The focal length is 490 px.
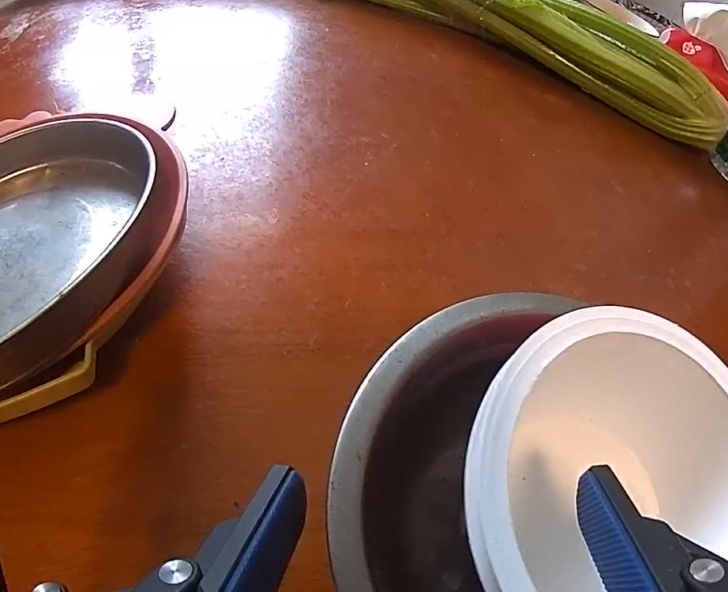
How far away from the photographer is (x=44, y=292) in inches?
5.47

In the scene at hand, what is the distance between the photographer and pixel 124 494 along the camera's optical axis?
0.437 ft

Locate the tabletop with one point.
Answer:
(372, 174)

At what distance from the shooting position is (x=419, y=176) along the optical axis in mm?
249

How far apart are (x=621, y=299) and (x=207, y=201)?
209 millimetres

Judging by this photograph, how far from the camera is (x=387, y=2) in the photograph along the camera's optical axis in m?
0.390

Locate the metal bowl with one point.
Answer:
(419,553)

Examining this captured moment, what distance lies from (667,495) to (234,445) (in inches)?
5.78

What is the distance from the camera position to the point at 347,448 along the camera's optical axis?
112mm

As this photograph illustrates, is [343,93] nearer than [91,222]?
No

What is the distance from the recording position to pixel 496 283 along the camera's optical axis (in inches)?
8.40

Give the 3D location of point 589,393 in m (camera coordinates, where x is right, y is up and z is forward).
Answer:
(0.068, -0.029, 0.134)

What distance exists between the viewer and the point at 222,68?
0.284 meters

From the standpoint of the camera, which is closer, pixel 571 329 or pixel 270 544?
pixel 270 544

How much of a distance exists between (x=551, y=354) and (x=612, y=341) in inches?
1.01

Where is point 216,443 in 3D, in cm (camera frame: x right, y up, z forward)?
(-5.0, -4.7, 15.0)

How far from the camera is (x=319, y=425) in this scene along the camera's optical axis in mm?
160

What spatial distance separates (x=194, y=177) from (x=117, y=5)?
0.279 m

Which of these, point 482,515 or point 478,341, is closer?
point 482,515
